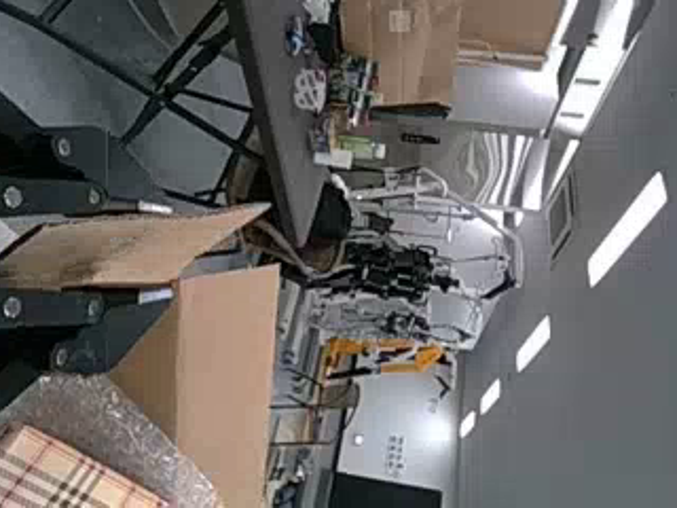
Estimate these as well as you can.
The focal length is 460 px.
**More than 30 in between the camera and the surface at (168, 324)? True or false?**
false

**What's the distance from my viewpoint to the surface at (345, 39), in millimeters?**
around 1204 mm

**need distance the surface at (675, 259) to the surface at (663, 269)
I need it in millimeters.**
around 130 mm

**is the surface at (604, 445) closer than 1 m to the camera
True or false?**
false

